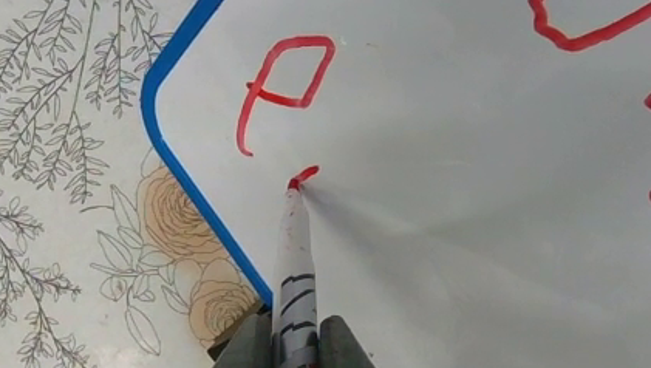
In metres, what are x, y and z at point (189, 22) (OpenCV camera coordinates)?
(-0.039, -0.045, 0.192)

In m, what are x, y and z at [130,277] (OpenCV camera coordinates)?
(-0.072, 0.034, 0.240)

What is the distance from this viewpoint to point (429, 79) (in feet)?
0.52

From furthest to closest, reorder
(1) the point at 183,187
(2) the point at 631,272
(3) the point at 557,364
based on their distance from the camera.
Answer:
(1) the point at 183,187, (3) the point at 557,364, (2) the point at 631,272

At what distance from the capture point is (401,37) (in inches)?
6.19

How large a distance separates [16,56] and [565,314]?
0.667 ft

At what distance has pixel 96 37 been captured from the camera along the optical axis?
0.805 feet

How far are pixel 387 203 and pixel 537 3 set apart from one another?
0.210 ft

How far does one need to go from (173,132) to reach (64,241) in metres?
0.06

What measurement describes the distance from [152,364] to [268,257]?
66 mm

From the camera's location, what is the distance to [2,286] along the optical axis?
0.23 meters

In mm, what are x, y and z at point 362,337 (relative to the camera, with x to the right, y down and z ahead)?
(11, 48, 207)

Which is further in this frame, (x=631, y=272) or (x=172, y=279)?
(x=172, y=279)

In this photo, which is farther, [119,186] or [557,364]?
[119,186]

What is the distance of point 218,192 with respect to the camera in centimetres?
21.6

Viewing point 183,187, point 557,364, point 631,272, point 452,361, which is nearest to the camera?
point 631,272

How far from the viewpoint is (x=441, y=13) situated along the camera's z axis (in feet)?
0.49

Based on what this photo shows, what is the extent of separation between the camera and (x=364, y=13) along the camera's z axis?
0.524 ft

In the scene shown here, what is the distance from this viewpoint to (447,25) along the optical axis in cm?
15.0

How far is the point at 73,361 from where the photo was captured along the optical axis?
0.775 feet

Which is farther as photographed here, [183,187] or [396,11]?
[183,187]

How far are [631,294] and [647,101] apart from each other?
0.148 feet

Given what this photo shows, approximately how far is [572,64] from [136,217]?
0.16 metres
